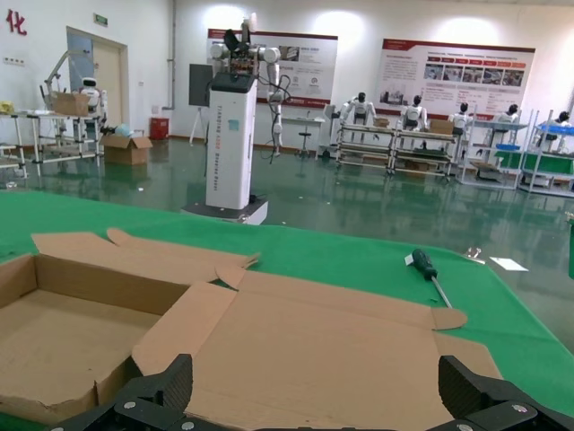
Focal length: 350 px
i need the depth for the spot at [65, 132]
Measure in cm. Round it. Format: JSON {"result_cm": 517}
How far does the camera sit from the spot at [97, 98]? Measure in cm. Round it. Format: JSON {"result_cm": 505}
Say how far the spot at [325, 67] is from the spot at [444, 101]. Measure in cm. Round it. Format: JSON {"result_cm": 219}
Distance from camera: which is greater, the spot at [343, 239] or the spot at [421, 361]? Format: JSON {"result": "spot at [343, 239]"}
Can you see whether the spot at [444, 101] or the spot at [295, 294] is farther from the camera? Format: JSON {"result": "spot at [444, 101]"}
